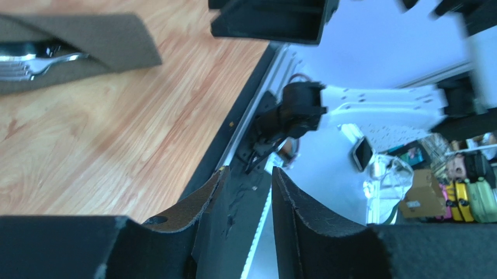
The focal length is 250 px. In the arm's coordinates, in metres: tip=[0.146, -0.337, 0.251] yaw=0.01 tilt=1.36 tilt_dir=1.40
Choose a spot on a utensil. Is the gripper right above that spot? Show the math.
Utensil: at (18, 71)
Going straight down, the gripper lands at: (125, 213)
Gap right in the picture ≈ -0.145 m
Gap up in the picture ≈ 0.135 m
Picture right, in the arm's axes = (cos(yaw), sin(yaw)) = (cos(0.01), sin(0.01)) = (1.000, 0.010)
Picture up, in the arm's axes = (-sin(yaw), cos(yaw)) = (-0.010, 1.000)
Move = gap right × picture right + gap up × picture up = -0.145 × (1.000, 0.010) + 0.135 × (-0.010, 1.000) = (-0.146, 0.134) m
Target = tip + move = (0.146, -0.337) + (-0.146, 0.134) = (0.000, -0.203) m
Length of the move = √((-0.146)² + 0.134²) = 0.198 m
Lined up (within 0.02 m)? 0.198 ≥ 0.02, so no
